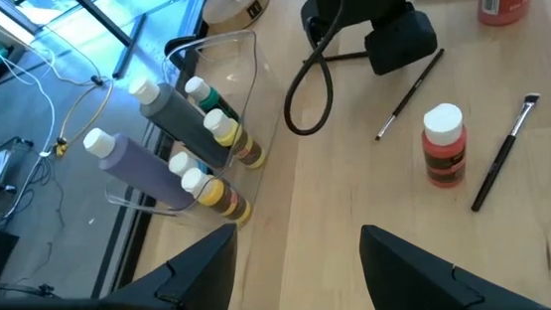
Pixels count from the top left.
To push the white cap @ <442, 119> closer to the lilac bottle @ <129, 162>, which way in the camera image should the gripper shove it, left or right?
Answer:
left
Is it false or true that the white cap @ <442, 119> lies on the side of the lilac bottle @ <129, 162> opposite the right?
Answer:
false
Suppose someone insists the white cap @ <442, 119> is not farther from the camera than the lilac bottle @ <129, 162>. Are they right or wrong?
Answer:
right
